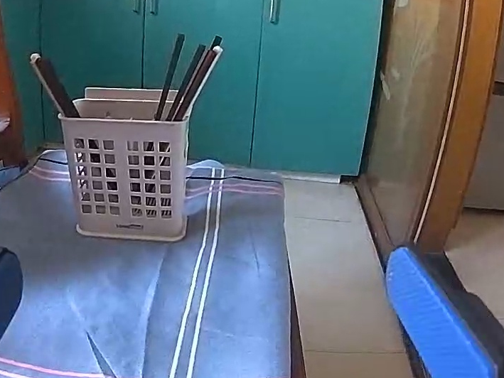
the basket width estimate:
136 mm.
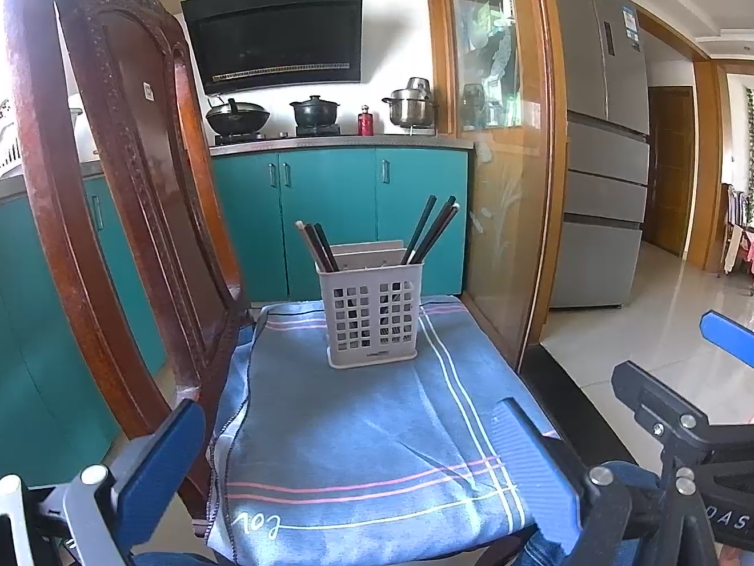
the white perforated utensil basket width estimate:
136 mm.
